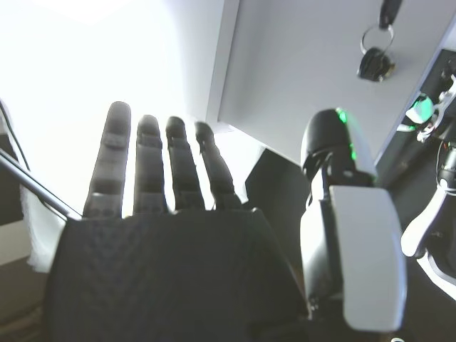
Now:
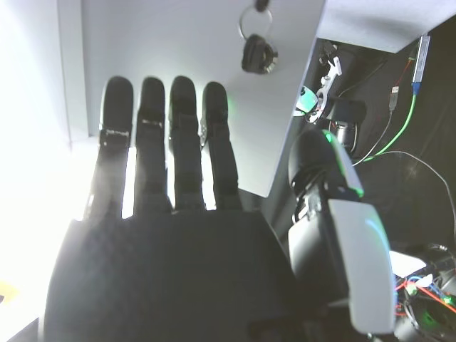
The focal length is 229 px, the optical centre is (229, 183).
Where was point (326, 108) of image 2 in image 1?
[440, 127]
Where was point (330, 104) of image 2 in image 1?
[446, 122]
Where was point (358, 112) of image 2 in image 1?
out of view
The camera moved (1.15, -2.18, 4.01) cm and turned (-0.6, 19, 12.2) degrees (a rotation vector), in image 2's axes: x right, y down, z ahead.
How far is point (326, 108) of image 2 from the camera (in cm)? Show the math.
Match in image 1: (440, 127)
Lens distortion: too large to triangulate
Depth ≈ 49.9 cm
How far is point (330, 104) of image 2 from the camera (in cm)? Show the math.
Match in image 1: (446, 122)
Lens distortion: too large to triangulate
Depth ≈ 49.5 cm
